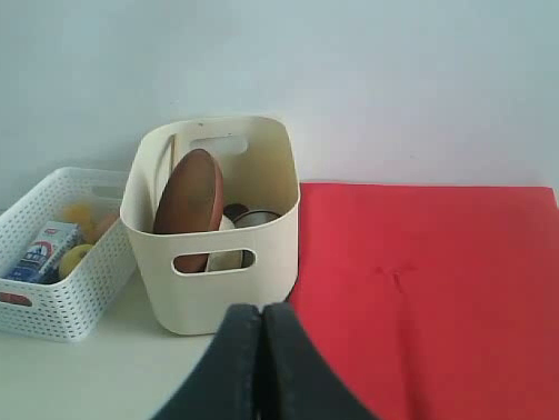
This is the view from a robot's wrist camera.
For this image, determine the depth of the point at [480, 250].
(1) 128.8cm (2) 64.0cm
2

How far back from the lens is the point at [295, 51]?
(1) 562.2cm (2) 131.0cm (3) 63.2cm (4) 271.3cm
3

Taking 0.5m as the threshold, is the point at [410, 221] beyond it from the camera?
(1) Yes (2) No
1

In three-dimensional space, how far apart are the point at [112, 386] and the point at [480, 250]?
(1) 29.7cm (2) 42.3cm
2

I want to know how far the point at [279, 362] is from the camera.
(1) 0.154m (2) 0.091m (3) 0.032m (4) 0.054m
2

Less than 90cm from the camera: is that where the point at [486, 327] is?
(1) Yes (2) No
1

